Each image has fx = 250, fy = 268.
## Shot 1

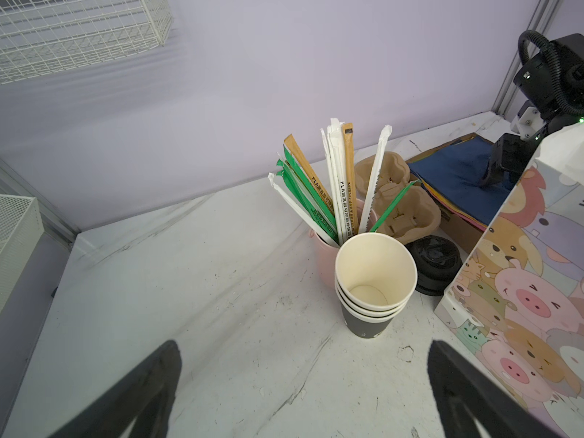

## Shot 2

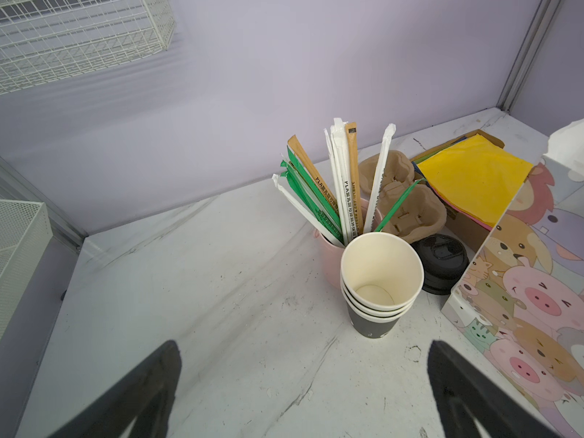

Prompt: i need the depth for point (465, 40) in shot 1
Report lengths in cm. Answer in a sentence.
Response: The estimated depth of point (465, 40) in shot 1 from the camera is 54.4 centimeters.

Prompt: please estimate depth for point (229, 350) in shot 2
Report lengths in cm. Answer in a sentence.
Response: The distance from the camera to point (229, 350) in shot 2 is 38.0 centimeters.

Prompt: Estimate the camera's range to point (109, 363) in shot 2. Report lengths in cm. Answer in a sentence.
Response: The distance from the camera to point (109, 363) in shot 2 comes out to 40.2 centimeters.

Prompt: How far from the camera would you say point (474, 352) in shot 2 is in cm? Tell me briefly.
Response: The scene depth at point (474, 352) in shot 2 is 31.9 centimeters.

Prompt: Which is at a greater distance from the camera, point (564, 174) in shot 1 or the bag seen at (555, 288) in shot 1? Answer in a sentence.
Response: Ranking point (564, 174) in shot 1 and the bag seen at (555, 288) in shot 1 by depth, the farther comes out as the bag seen at (555, 288) in shot 1.

